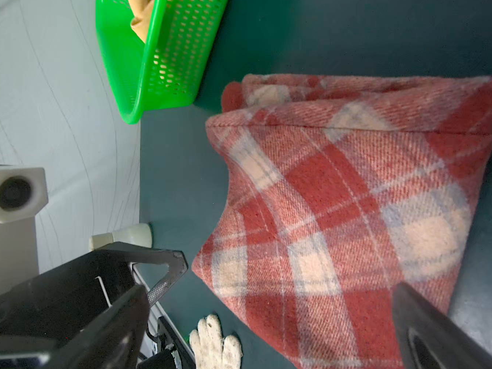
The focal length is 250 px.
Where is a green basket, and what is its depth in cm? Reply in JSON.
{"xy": [155, 72], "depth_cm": 31.4}
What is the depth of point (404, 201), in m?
0.138
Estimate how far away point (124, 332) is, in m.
0.080
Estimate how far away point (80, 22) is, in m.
0.558
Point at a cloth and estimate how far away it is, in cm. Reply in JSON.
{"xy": [355, 159], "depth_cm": 14.9}
